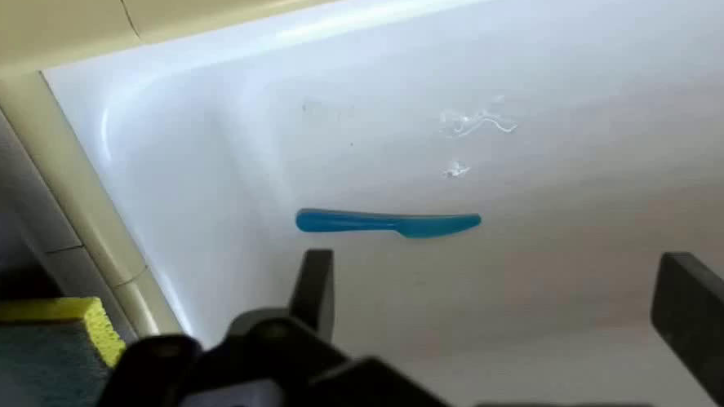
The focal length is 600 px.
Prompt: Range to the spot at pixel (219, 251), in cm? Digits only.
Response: 49.3

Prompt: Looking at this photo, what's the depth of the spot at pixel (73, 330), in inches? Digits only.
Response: 12.2

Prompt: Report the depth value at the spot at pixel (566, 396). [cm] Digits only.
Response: 65.7

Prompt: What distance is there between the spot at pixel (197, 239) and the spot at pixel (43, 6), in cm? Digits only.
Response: 20.6

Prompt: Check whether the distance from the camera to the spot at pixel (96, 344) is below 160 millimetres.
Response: no

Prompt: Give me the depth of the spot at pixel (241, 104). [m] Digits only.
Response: 0.501

